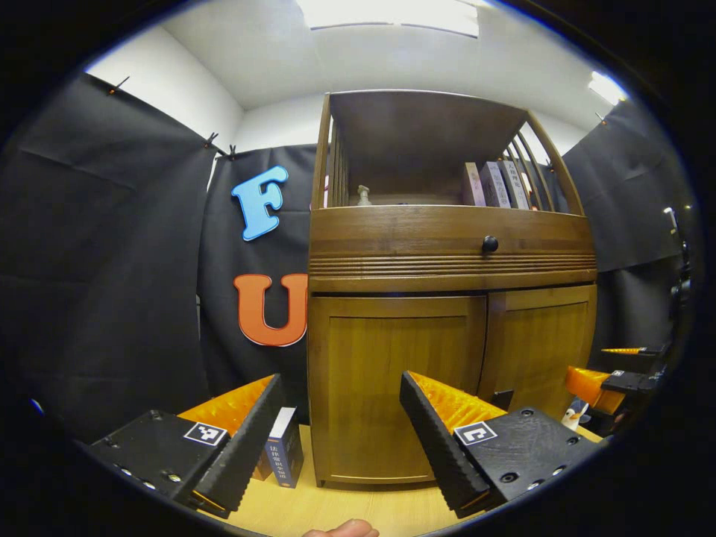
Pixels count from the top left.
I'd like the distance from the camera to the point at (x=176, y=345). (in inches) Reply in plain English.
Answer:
It's 23.0in away.
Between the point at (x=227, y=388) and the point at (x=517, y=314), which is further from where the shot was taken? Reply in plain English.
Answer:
Farther: the point at (x=227, y=388)
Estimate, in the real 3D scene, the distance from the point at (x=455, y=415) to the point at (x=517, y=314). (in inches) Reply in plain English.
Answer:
The distance is about 12.0in.
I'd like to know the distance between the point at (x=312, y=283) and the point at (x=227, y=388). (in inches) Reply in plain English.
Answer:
Around 31.4in, point to point.
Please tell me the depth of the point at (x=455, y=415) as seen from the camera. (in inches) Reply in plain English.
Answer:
Approximately 3.4in.
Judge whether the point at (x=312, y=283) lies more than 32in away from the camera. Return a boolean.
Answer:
false
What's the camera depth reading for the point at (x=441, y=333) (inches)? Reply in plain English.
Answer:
I'd estimate 12.7in.
